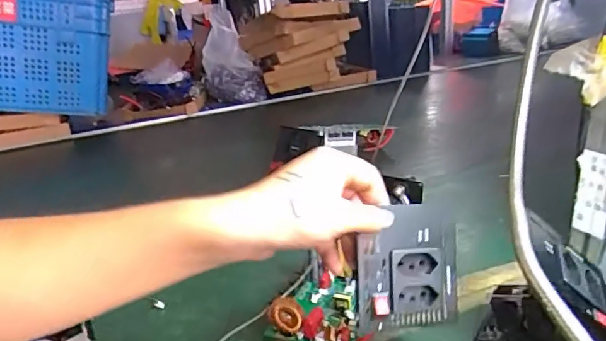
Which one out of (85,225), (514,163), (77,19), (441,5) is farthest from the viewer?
(441,5)

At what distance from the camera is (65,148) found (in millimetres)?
1417

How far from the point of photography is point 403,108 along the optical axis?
1.402m

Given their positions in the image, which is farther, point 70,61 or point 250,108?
point 250,108

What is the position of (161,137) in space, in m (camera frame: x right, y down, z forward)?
(-0.433, -0.099, 1.490)

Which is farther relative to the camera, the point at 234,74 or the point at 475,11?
the point at 475,11

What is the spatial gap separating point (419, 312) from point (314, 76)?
4.136ft

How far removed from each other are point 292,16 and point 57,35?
0.627m

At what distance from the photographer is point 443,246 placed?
395mm

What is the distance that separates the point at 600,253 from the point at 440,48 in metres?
1.810

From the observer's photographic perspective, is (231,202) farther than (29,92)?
No

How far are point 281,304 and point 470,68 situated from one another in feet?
4.909

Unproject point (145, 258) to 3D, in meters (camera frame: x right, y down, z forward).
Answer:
(-0.105, 0.058, 0.321)

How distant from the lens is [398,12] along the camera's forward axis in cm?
190.5

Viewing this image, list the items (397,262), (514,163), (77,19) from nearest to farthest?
1. (397,262)
2. (514,163)
3. (77,19)

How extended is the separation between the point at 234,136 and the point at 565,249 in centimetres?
118.8

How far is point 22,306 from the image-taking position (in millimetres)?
311

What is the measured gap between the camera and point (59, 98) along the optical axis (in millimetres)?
1312

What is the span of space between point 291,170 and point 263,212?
0.123 ft

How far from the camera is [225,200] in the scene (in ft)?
1.090

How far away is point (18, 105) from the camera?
4.218 feet

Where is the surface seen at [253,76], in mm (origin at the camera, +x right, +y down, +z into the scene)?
(-161, -303, 1605)

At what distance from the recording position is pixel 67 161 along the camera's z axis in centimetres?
142.5
